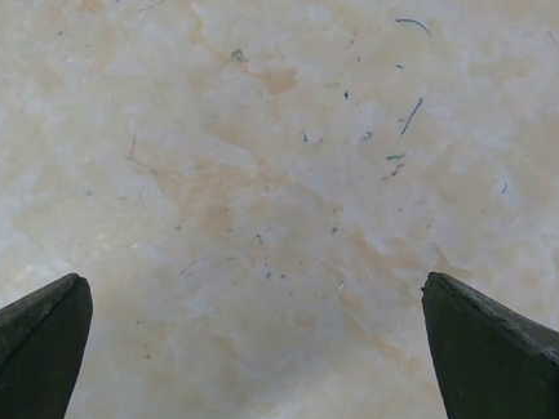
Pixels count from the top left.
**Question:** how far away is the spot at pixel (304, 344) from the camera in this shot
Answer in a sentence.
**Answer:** The spot at pixel (304, 344) sits 12 inches from the camera.

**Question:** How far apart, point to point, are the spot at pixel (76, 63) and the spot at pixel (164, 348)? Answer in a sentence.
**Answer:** The vector from the spot at pixel (76, 63) to the spot at pixel (164, 348) has a length of 6 inches.

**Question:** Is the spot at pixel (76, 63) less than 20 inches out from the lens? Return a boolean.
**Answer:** True

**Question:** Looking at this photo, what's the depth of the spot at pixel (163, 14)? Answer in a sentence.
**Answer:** From where the picture was taken, the spot at pixel (163, 14) is about 12 inches away.

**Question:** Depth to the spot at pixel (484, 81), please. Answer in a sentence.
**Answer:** The z-distance from the camera to the spot at pixel (484, 81) is 13 inches.

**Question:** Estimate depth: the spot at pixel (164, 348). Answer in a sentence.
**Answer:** The spot at pixel (164, 348) is at a depth of 11 inches.

